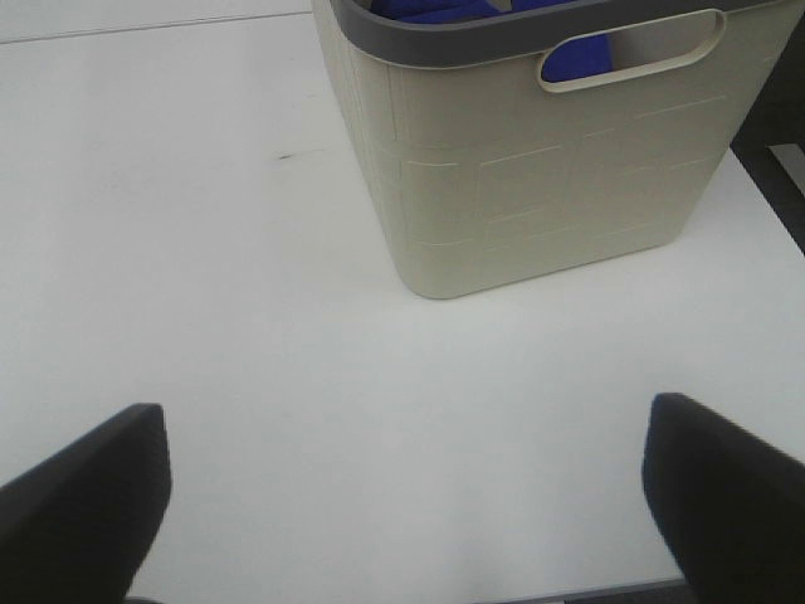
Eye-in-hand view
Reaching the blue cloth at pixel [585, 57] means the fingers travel 5.7 inches to the right, 2.3 inches up and 15.7 inches forward.
